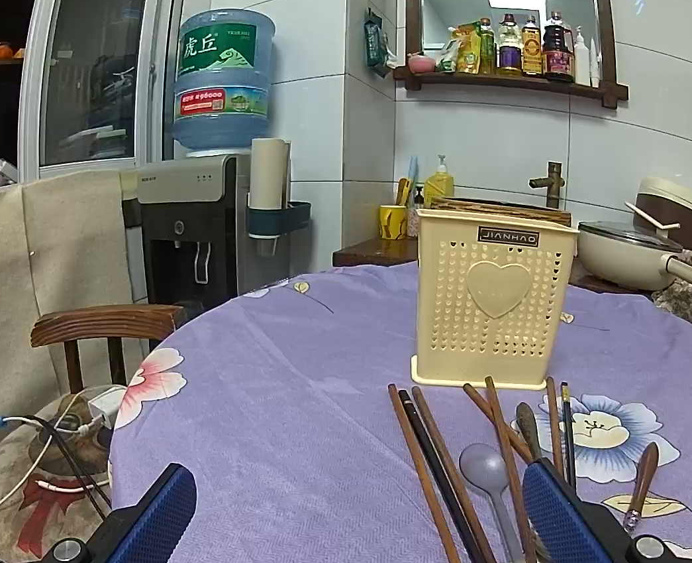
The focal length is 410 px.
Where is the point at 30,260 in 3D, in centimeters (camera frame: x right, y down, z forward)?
(-72.6, -8.2, 73.1)

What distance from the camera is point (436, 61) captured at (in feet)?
3.863

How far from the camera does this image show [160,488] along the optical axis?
0.279 ft

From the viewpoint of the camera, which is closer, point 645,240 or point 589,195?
point 645,240

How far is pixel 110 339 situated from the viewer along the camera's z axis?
539 millimetres

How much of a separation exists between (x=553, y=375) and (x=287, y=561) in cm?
32.4

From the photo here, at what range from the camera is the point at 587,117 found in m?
1.080

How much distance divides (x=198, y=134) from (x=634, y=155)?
1.293 metres

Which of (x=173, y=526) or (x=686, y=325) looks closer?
(x=173, y=526)

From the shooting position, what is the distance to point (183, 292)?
3.384 feet

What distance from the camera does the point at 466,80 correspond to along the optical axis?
1178 millimetres

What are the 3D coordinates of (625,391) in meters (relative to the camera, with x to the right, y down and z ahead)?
(0.283, 0.100, 0.329)

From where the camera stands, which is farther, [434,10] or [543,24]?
[434,10]

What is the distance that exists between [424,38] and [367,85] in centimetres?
38.0

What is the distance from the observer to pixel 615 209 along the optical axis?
43.39 inches

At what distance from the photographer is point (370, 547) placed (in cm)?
18.0

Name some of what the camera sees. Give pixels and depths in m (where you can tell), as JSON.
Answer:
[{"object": "wooden chair", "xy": [102, 325], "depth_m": 0.523}, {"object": "water dispenser", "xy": [202, 219]}, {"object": "cream perforated utensil holder", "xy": [491, 295], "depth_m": 0.331}, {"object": "purple flowered tablecloth", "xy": [294, 432], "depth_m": 0.285}, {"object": "grey plastic spoon", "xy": [484, 465], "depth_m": 0.228}]

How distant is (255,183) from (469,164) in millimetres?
741
